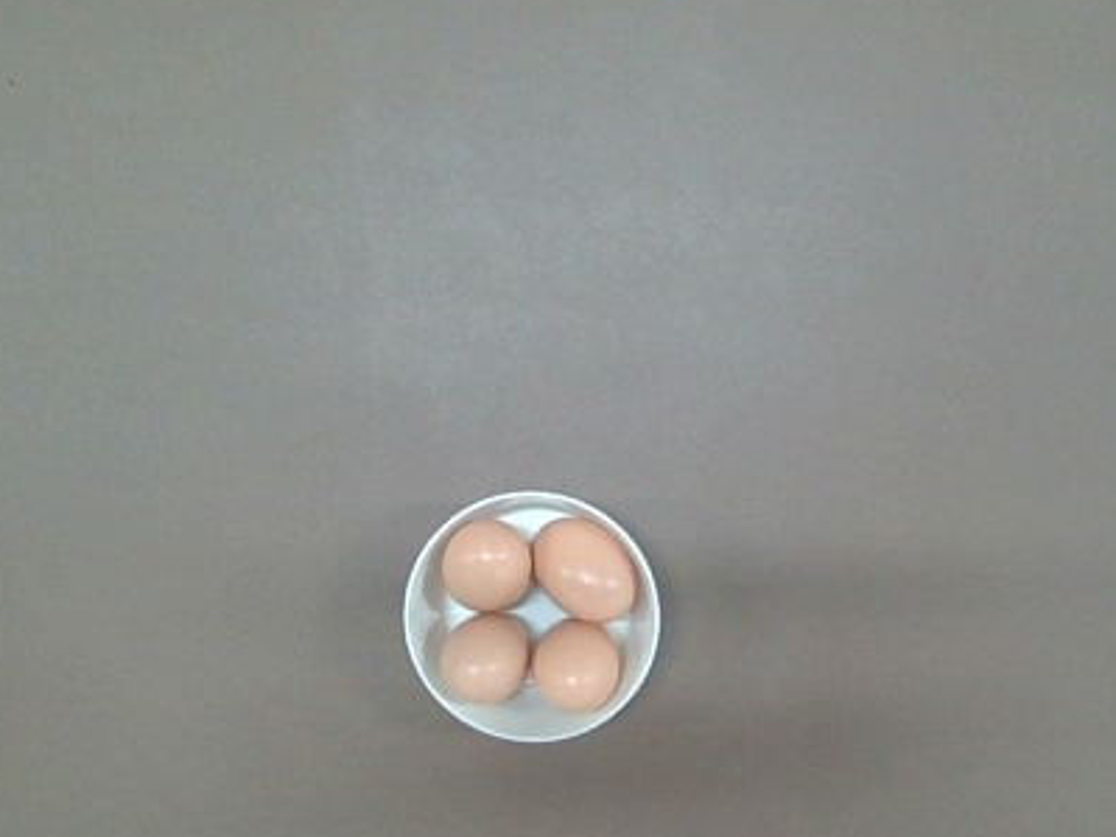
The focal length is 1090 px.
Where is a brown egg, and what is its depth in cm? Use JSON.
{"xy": [580, 656], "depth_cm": 50.7}
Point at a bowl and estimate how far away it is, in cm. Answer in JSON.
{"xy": [434, 614], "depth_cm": 52.2}
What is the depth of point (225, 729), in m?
0.564
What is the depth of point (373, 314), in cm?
52.8
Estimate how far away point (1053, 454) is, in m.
0.540
